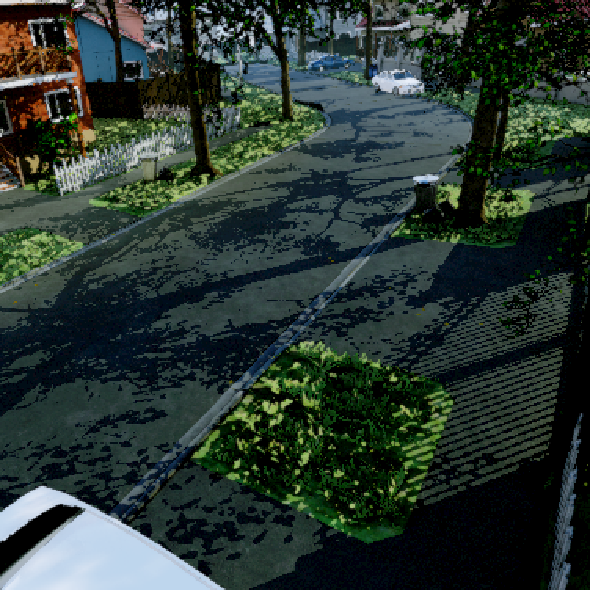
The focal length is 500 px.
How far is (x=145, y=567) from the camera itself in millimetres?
3964

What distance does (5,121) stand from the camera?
64.1 feet

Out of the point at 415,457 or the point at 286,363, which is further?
the point at 286,363

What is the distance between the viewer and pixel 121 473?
6.63 metres

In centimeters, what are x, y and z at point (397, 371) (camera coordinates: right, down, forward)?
(156, 117, 841)

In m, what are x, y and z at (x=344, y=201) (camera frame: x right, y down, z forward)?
(1.45, -2.92, 15.71)

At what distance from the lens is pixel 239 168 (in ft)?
63.9

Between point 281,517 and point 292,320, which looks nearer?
point 281,517

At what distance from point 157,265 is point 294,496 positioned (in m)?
7.29

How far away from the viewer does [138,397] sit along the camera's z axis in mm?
7886

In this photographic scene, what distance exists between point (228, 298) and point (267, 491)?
491 cm

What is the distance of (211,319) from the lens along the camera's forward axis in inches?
389

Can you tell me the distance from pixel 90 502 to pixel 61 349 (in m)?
3.65

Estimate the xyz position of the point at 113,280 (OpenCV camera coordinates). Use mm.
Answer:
(-4297, -356, 11380)

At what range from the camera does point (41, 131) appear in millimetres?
18605

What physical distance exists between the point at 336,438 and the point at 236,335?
3.04 m

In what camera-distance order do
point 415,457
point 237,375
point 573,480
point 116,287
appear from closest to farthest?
point 573,480
point 415,457
point 237,375
point 116,287

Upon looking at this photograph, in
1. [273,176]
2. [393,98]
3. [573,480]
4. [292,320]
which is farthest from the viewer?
[393,98]

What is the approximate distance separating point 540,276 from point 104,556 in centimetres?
980

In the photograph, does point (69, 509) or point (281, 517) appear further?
point (281, 517)

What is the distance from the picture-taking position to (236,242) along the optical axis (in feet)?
43.1

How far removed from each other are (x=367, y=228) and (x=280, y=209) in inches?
114

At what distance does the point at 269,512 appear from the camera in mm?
6121
